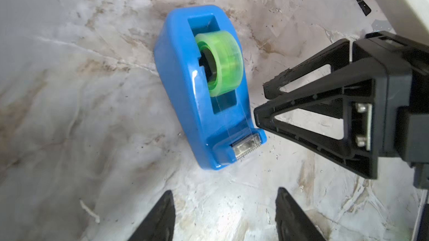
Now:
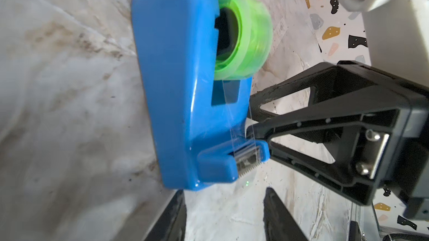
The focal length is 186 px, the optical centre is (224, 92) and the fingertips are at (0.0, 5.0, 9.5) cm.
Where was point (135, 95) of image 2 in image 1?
[141, 93]
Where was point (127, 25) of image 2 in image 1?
[131, 48]
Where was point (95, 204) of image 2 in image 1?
[122, 160]
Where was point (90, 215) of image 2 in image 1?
[120, 166]
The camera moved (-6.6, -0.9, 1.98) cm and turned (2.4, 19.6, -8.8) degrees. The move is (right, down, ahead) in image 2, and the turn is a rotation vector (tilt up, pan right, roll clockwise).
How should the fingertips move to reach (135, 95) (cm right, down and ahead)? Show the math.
Match in image 1: (141, 93)
Lens distortion: small
Corrected for the turn = (141, 93) rotated by (-2.4, -19.6, 8.8) degrees = (47, 80)
Shift in x = 47 − 135 = -88 px
Pixels from centre = 47 − 224 = -177 px
Depth = (focal length × move right − pixels from centre × move ahead) ÷ shift = (186 × (-6.6) − (-177) × 1.98) ÷ (-88) = (-1227.6 − (-350.46)) ÷ (-88) = -877.14 ÷ (-88) = 10.0 cm
Right of the camera = (x − centre x) × depth ÷ focal length = (135 − 224) × 10.0 ÷ 186 = -4.8 cm
Down from the camera = (y − centre y) × depth ÷ focal length = (95 − 92) × 10.0 ÷ 186 = 0.2 cm
Offset = (right, down, depth) − fingertips = (-4.8, 0.2, 10.0) − (0.0, 5.0, 9.5) = (-4.8, -4.8, 0.5) cm
Would the fingertips close on that exact spot? no
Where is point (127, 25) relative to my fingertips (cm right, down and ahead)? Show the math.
Match in image 1: (131, 48)
Lens distortion: small
Corrected for the turn = (131, 48) rotated by (-2.4, -19.6, 8.8) degrees = (43, 22)
Shift in x = 43 − 127 = -84 px
Pixels from centre = 43 − 224 = -181 px
Depth = (focal length × move right − pixels from centre × move ahead) ÷ shift = (186 × (-6.6) − (-181) × 1.98) ÷ (-84) = (-1227.6 − (-358.38)) ÷ (-84) = -869.22 ÷ (-84) = 10.3 cm
Right of the camera ≈ -5.3 cm
Down from the camera ≈ -3.5 cm
Offset = (right, down, depth) − fingertips = (-5.3, -3.5, 10.3) − (0.0, 5.0, 9.5) = (-5.3, -8.5, 0.8) cm
Would the fingertips close on that exact spot? no
